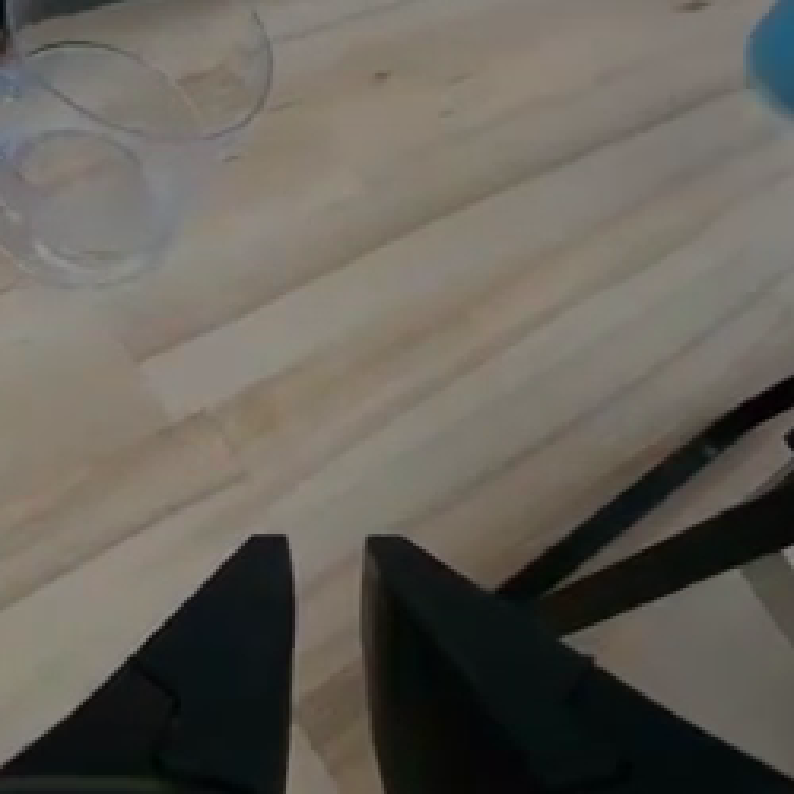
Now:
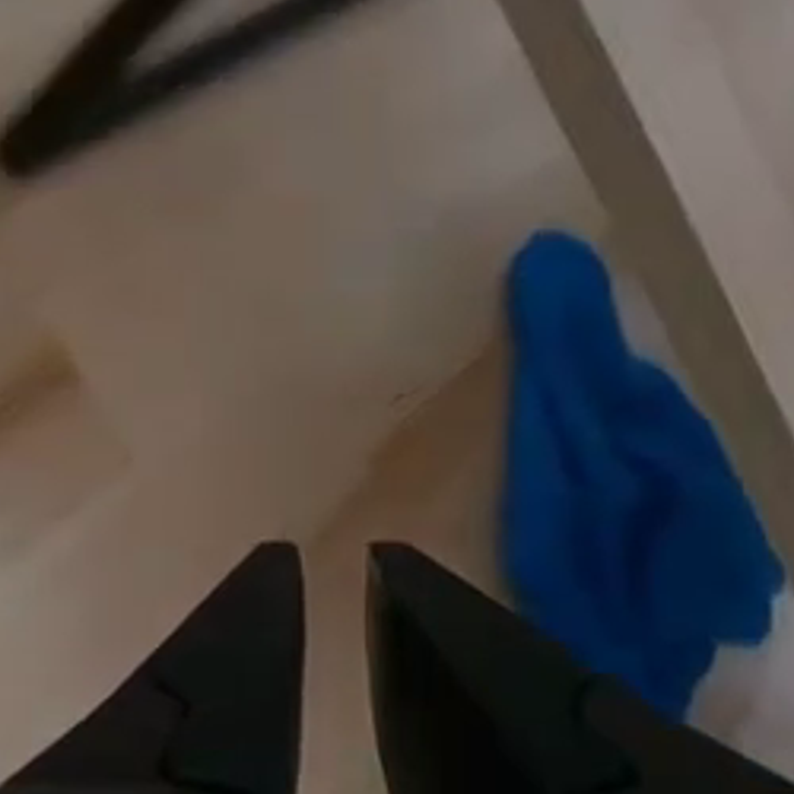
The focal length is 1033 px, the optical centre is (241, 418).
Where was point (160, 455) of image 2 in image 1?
out of view
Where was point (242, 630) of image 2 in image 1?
on the gripper
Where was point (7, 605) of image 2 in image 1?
out of view
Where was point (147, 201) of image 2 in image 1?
hidden
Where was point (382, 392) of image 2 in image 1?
out of view
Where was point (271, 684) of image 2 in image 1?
on the gripper
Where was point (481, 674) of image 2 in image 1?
on the gripper
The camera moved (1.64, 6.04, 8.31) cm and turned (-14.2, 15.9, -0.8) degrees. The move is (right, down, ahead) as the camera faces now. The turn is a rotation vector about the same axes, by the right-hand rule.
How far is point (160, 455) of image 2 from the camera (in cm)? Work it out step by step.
Same point in image 1: out of view, so can't triangulate
Depth by eye ≈ 25.9 cm
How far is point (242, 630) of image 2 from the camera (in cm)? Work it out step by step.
Same point in image 1: it moves with the camera, so can't triangulate
Depth by eye ≈ 8.1 cm
